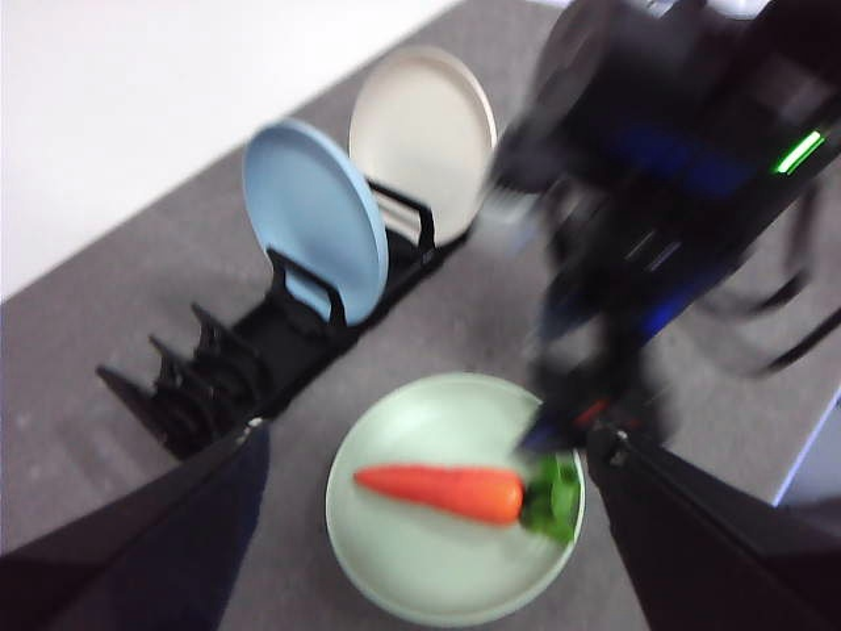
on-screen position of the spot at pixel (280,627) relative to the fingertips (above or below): below
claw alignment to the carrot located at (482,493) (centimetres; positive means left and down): [-4.0, 21.1]
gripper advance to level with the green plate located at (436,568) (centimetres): 23.8
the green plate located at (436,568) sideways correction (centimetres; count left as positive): -0.5
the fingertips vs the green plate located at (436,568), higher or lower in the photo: higher
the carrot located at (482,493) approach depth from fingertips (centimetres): 26.0
